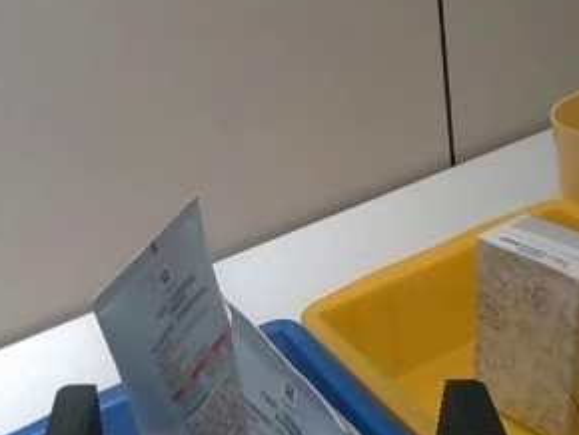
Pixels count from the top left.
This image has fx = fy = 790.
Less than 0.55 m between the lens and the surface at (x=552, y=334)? Yes.
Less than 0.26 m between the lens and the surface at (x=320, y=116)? No.
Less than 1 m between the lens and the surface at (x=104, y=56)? Yes.
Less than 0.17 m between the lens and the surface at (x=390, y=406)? No.
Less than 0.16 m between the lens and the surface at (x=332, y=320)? No.
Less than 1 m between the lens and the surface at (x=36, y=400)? Yes.
